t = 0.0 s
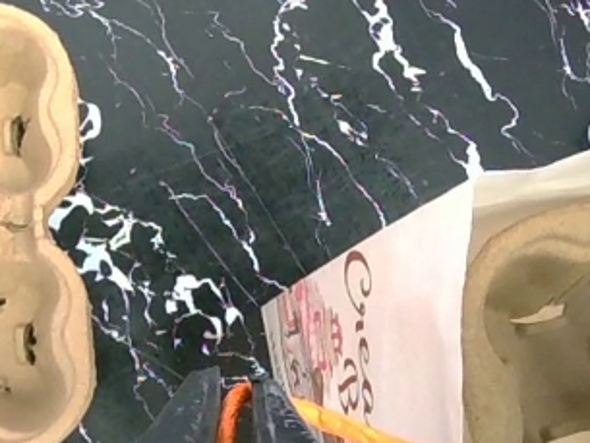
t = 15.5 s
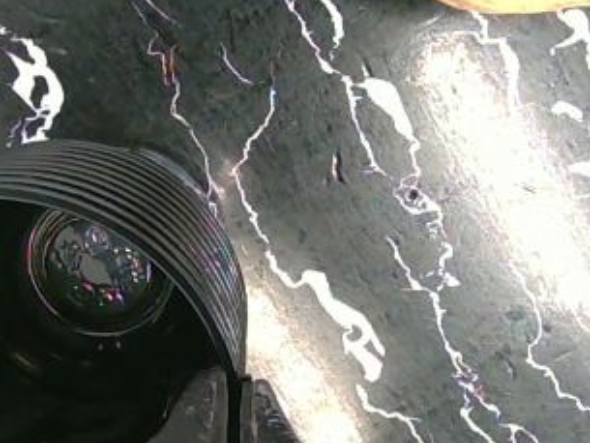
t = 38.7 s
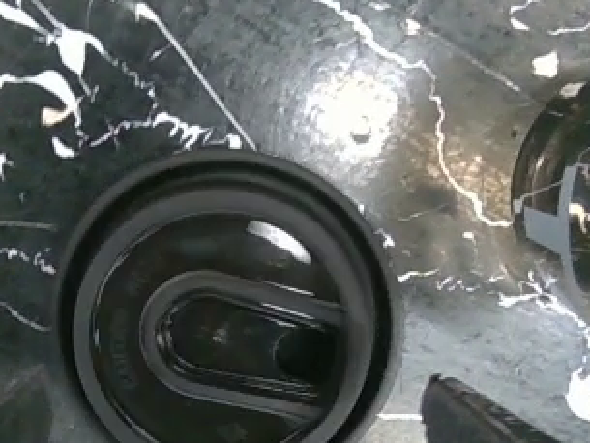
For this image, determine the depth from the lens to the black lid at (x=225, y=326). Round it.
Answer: Estimated at 20 cm.
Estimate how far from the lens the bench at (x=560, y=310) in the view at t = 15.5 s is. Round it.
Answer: I'd estimate 30 cm.
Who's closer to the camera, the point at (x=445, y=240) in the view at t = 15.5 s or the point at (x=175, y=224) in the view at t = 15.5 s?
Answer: The point at (x=175, y=224) in the view at t = 15.5 s, by the look of it.
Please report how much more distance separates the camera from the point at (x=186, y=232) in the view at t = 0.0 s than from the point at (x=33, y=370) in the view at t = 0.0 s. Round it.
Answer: About 6 cm.
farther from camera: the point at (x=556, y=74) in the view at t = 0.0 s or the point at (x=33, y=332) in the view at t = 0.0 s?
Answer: The point at (x=556, y=74) in the view at t = 0.0 s, I'd say.
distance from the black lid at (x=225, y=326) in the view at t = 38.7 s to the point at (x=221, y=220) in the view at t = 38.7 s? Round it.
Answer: It's about 3 cm.
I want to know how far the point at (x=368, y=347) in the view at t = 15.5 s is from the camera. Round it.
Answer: Depth: 30 cm.
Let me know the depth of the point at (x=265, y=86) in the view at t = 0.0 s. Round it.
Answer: Close to 45 cm.
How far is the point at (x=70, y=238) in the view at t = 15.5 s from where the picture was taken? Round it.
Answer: 24 cm, roughly.
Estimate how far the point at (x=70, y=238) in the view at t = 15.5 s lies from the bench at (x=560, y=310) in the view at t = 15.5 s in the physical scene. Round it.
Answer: Somewhere around 19 cm.
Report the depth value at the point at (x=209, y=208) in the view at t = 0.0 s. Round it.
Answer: Depth: 43 cm.
